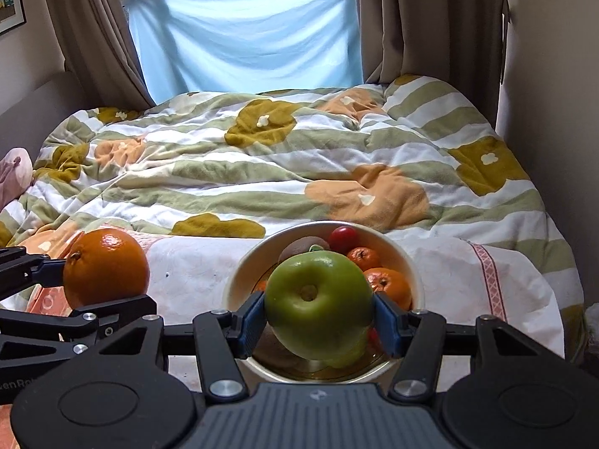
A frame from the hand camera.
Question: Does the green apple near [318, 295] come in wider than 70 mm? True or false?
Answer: False.

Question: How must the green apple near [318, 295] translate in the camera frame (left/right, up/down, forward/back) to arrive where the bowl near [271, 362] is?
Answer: Left 40 mm / down 94 mm / forward 134 mm.

